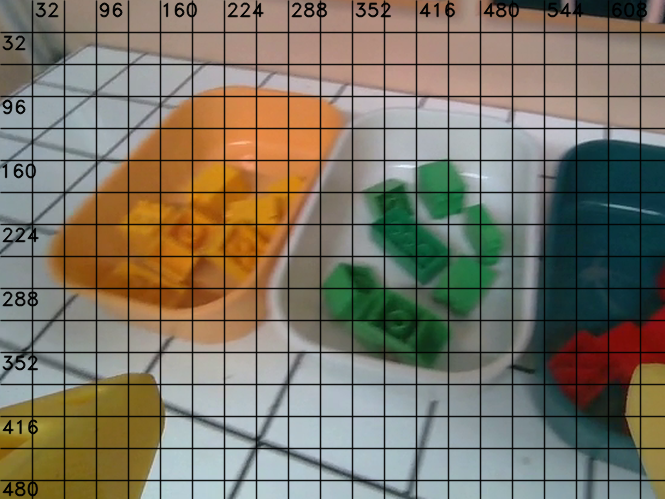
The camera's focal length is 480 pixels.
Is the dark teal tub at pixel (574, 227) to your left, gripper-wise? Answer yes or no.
no

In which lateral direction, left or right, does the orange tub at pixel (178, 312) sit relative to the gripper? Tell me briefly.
Left, I think.

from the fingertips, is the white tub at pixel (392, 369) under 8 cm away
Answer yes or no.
no

